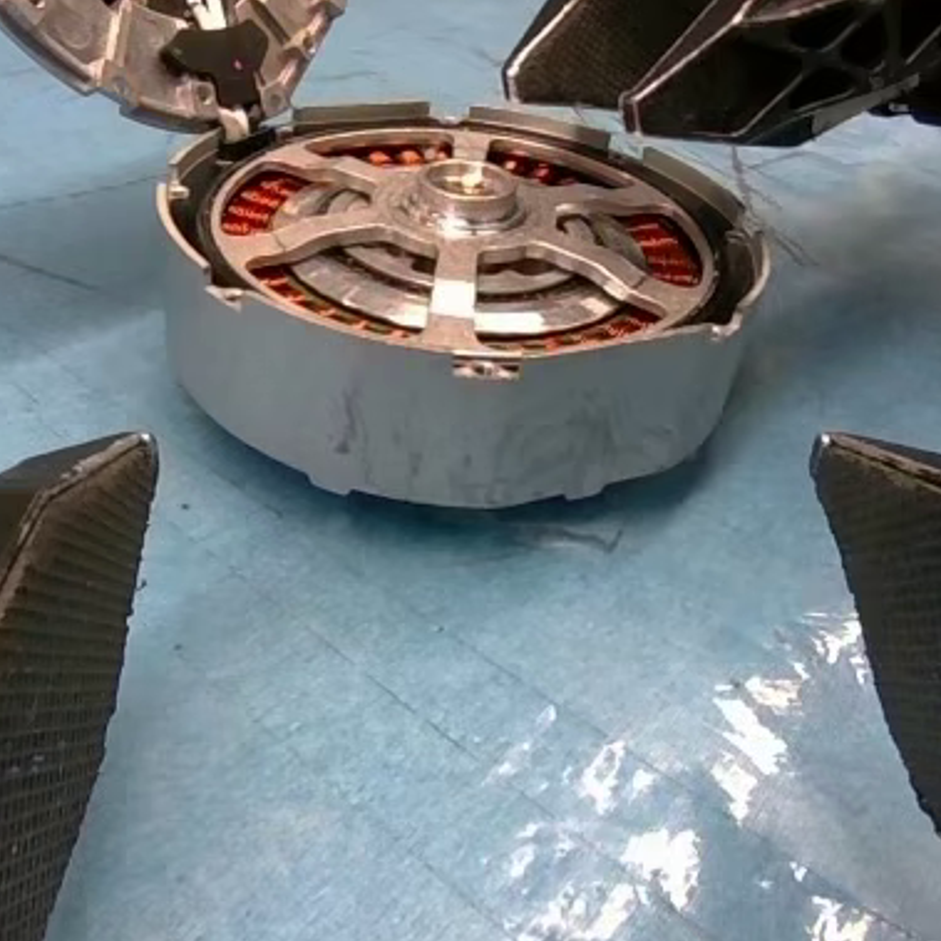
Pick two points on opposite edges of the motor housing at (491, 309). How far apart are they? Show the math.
Real span ≈ 7.8 cm
Edge pixels: (169, 277), (742, 335)
Apparent span = sqrt((742 - 169)^2 + (335 - 277)^2) = 576 px
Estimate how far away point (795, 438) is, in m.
0.164
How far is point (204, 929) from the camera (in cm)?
8.9
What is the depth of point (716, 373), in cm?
13.5
